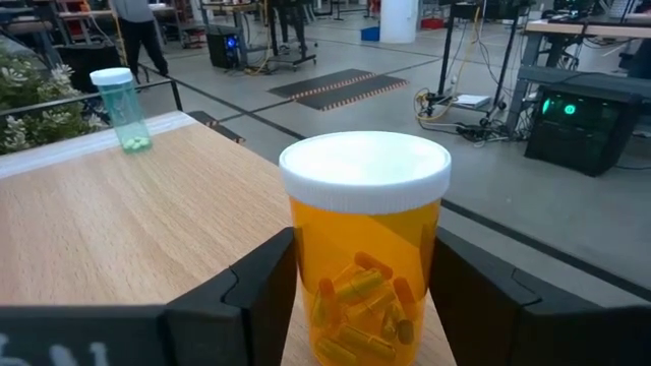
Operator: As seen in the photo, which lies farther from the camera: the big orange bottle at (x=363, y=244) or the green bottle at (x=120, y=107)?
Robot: green bottle
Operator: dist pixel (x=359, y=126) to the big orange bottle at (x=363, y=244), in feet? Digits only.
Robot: 8.6
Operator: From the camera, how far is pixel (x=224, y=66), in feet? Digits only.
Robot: 13.6
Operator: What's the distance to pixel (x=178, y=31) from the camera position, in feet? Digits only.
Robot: 15.4
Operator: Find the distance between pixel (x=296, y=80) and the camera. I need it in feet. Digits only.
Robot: 12.1
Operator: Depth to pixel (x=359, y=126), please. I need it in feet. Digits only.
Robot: 8.7
